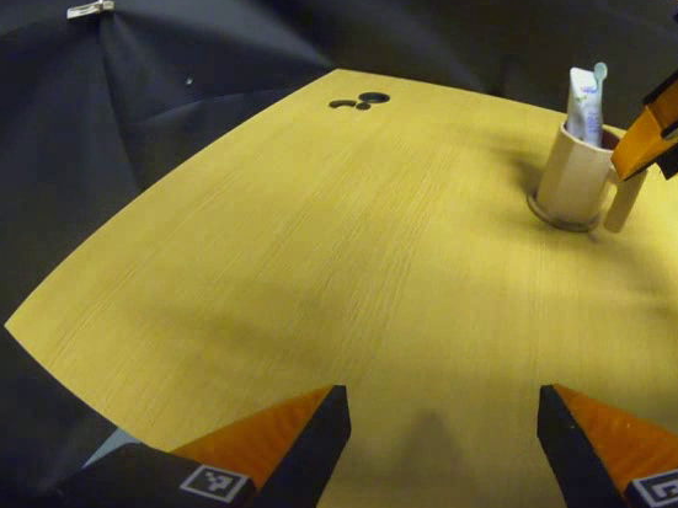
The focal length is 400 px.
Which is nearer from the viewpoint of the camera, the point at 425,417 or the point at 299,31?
the point at 425,417

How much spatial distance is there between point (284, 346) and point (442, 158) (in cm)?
32.5

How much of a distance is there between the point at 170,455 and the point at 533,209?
402 mm

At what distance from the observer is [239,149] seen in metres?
0.474

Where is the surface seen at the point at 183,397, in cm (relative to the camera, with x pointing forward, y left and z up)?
(23.9, 11.1, -10.9)

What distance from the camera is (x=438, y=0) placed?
0.517 metres

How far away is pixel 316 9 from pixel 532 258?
61.3cm

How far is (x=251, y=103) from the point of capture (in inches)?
28.24

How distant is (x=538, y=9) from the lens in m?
0.464

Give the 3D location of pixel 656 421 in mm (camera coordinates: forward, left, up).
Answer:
(188, -209, -145)

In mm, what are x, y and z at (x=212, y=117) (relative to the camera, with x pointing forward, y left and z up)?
(703, 262, 287)

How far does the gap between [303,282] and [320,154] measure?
0.221 m

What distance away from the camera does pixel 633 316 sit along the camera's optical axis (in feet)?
0.861

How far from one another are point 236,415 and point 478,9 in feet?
2.287

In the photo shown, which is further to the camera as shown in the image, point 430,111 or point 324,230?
point 430,111

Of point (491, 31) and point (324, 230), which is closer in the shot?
point (324, 230)

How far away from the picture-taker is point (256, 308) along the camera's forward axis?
0.296m

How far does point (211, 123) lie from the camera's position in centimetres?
70.8

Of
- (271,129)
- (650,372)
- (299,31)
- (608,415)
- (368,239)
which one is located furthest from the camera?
(299,31)

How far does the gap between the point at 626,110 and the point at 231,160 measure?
68.5 cm

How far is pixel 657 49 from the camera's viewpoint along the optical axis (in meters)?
0.416

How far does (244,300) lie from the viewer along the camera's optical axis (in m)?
0.302

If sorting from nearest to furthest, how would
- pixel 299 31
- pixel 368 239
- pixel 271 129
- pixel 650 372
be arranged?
pixel 650 372 < pixel 368 239 < pixel 271 129 < pixel 299 31
